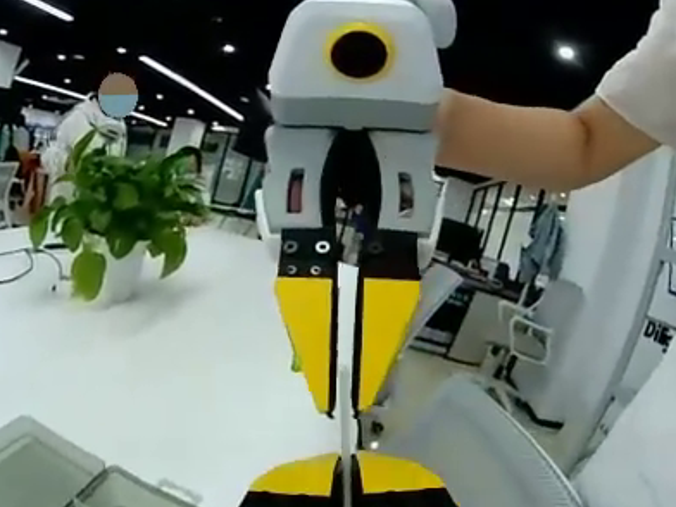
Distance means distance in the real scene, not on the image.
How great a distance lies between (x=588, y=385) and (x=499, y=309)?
1035 millimetres

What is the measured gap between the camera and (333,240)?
5.32 inches

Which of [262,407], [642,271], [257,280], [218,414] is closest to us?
[218,414]

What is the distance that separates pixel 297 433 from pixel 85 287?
435 mm

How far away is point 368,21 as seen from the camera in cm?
11.9

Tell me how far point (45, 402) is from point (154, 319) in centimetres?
30.4

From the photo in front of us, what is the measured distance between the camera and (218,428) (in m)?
0.35

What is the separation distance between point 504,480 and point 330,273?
205mm

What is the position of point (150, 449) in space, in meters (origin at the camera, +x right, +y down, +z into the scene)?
(-0.186, 0.186, 0.284)

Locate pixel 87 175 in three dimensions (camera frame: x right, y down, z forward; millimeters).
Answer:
(-455, -156, 538)

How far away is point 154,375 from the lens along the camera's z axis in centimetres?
41.6

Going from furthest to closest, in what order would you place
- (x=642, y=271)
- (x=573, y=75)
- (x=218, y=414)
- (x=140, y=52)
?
(x=140, y=52) > (x=573, y=75) > (x=642, y=271) > (x=218, y=414)

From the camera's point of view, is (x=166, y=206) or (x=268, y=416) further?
(x=166, y=206)

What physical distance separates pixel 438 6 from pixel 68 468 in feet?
1.27

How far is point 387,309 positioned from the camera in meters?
0.12

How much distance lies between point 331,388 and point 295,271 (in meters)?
0.04

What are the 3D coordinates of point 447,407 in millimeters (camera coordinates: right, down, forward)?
(102, 142, 305)

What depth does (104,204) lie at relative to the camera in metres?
0.53

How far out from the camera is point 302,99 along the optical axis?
149mm

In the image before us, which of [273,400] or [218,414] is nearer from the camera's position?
[218,414]

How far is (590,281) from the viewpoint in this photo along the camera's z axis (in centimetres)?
193.1

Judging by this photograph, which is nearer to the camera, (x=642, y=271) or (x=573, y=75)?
(x=642, y=271)

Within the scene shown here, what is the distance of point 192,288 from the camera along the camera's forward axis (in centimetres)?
80.1
